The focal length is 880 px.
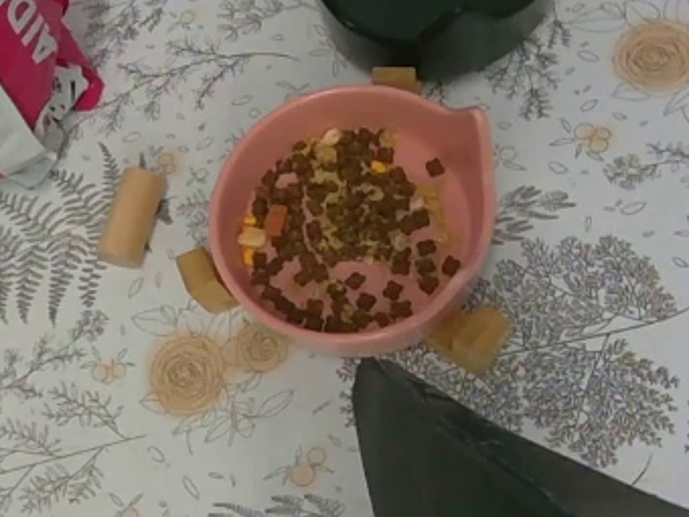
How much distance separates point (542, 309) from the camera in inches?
17.20

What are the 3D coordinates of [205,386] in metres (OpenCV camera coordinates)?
(-0.071, 0.065, 0.443)

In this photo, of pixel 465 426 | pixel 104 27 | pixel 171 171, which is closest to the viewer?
pixel 465 426

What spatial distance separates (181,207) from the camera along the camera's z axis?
478 mm

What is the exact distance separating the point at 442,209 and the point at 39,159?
22.3 cm

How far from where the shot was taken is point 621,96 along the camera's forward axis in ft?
1.534

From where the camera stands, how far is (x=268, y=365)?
0.443 m

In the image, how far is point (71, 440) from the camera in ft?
1.447

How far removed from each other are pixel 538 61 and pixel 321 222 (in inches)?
5.64

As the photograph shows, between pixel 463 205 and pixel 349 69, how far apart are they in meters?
0.114

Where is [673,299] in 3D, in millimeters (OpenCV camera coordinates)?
(143, 18, 432)

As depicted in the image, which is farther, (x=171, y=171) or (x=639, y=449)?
(x=171, y=171)

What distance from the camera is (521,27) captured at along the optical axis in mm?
447

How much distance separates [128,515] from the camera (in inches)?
16.74

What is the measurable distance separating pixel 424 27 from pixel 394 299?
0.143 metres

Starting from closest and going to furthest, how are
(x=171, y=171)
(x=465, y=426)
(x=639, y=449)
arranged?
1. (x=465, y=426)
2. (x=639, y=449)
3. (x=171, y=171)

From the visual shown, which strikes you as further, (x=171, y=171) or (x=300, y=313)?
(x=171, y=171)

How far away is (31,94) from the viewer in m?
0.438

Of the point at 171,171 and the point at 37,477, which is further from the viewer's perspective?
the point at 171,171

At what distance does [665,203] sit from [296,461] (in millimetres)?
209

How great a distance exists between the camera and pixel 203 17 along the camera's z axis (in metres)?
0.518

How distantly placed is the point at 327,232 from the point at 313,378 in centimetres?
7.3

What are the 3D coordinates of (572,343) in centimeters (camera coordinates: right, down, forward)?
(10.0, 3.9, 43.0)
